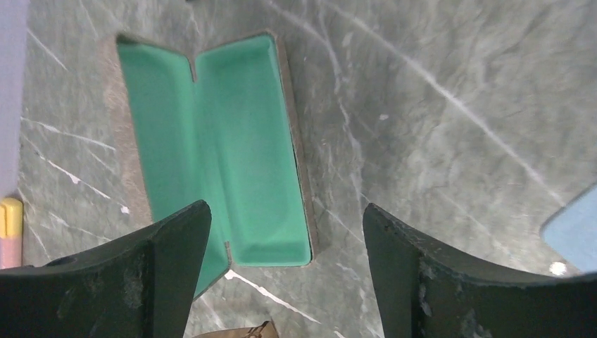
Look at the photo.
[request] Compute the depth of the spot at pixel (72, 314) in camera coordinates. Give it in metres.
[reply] 0.058 metres
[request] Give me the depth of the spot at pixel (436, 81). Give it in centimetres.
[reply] 17.9 centimetres
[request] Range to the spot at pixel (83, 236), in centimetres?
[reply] 32.2 centimetres
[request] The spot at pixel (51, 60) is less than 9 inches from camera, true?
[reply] No
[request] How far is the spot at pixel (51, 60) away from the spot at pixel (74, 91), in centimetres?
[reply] 4.1 centimetres
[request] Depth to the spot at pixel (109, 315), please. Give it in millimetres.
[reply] 69 millimetres
